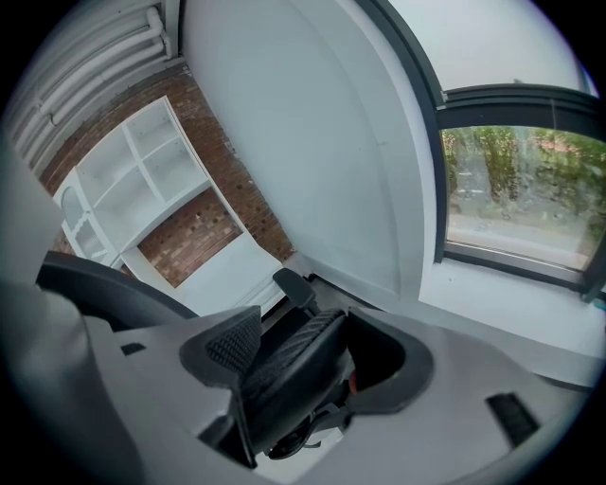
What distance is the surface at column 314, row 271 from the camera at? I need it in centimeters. 143.3
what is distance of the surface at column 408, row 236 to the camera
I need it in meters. 0.397
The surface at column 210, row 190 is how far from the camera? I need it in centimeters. 92.8
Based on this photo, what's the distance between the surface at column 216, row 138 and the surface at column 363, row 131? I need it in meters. 1.120
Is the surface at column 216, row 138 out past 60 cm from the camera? yes
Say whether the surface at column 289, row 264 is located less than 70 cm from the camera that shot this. no
